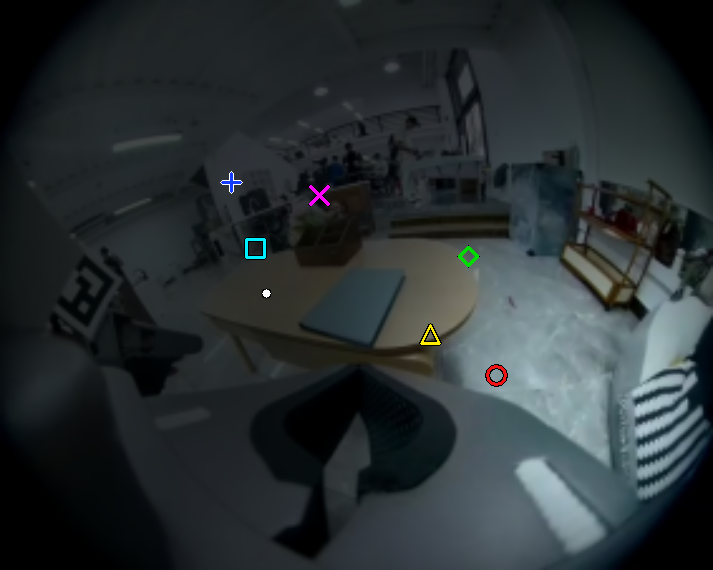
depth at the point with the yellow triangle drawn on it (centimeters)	23
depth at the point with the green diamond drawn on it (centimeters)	131
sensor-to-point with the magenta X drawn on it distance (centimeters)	292
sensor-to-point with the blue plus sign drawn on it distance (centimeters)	304
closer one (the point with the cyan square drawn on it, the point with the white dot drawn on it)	point with the white dot drawn on it
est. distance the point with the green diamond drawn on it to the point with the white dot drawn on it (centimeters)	151
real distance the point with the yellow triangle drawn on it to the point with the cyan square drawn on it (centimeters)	425
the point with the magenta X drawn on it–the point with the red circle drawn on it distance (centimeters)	341
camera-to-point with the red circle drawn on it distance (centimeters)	48
